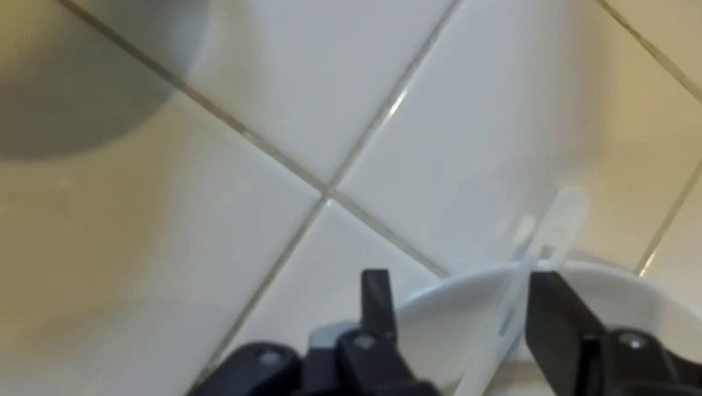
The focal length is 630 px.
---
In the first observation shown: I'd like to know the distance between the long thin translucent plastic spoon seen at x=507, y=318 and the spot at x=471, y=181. 1.9 in
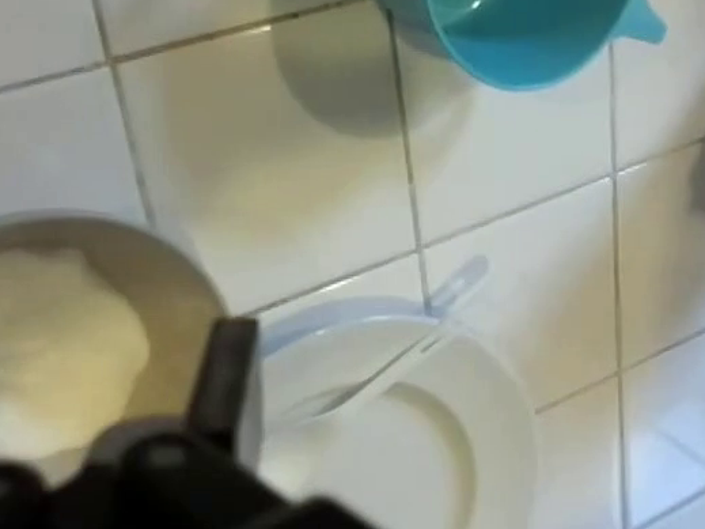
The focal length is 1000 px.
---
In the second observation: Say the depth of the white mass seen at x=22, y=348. 13.3 in
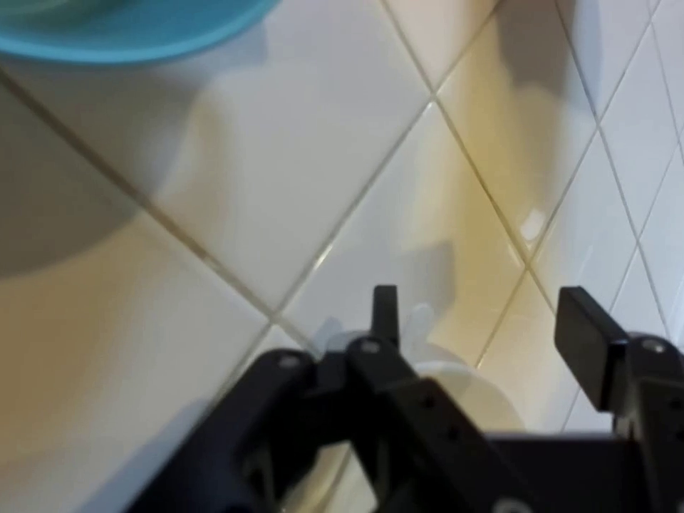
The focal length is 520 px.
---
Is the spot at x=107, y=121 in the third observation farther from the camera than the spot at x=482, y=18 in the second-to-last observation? nope
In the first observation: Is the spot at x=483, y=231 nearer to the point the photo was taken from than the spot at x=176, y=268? nope
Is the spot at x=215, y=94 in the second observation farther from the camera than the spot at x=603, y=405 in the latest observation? yep
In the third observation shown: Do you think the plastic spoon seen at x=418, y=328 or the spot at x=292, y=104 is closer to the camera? the spot at x=292, y=104
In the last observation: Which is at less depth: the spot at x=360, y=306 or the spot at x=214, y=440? the spot at x=214, y=440
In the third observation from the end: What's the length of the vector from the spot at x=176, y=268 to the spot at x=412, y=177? 3.1 in
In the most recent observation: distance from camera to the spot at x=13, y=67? 4.8 in
